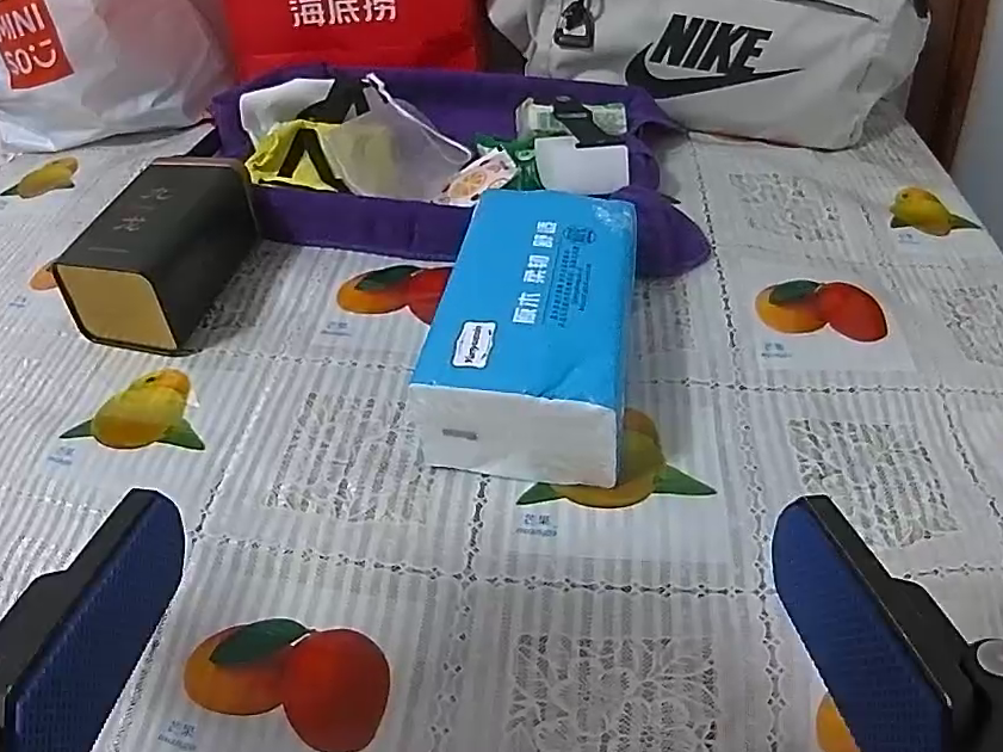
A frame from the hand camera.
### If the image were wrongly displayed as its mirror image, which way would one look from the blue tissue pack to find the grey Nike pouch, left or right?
left

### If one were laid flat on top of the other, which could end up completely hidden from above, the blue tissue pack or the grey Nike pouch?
the blue tissue pack

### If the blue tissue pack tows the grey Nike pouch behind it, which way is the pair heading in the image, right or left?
left

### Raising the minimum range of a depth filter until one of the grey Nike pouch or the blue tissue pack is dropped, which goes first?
the blue tissue pack

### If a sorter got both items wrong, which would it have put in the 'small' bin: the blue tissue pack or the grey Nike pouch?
the grey Nike pouch

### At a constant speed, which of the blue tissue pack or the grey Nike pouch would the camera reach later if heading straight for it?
the grey Nike pouch

